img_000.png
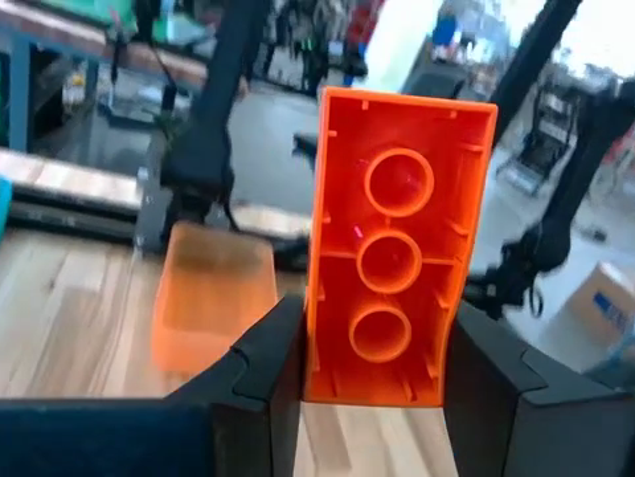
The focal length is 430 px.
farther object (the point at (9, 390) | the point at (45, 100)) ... The point at (45, 100).
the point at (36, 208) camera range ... 0.554 meters.
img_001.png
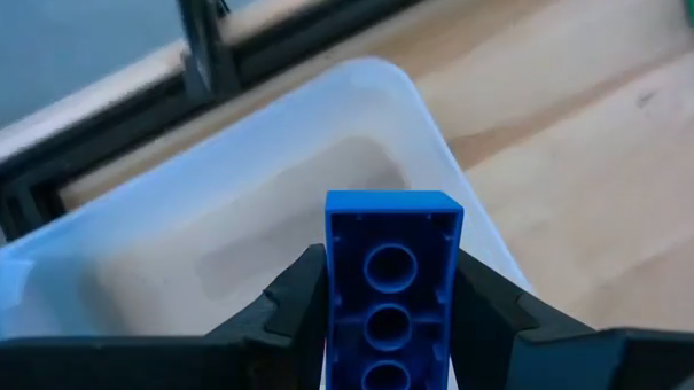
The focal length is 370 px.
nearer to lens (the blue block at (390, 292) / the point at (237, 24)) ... The blue block at (390, 292).
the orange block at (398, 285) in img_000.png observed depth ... 0.088 meters.
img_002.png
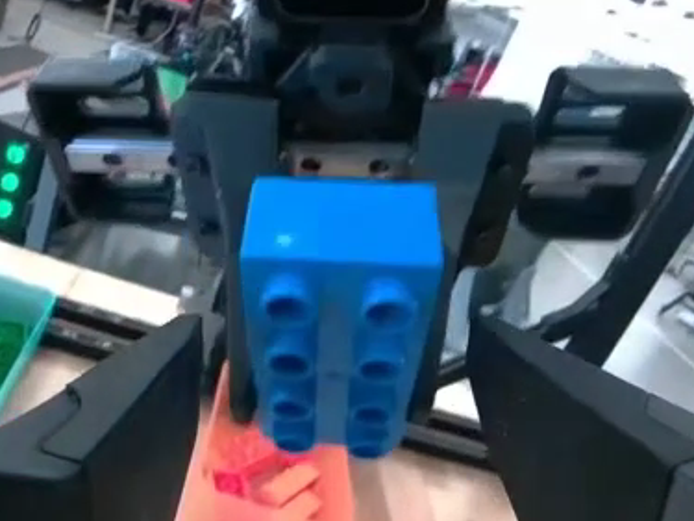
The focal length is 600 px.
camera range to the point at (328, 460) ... 0.556 meters.
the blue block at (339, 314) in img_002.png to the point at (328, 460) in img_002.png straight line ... 0.485 meters.
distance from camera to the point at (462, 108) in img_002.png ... 0.169 meters.
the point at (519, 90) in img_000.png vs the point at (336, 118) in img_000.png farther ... The point at (519, 90) in img_000.png.
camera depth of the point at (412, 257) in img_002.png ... 0.096 meters.
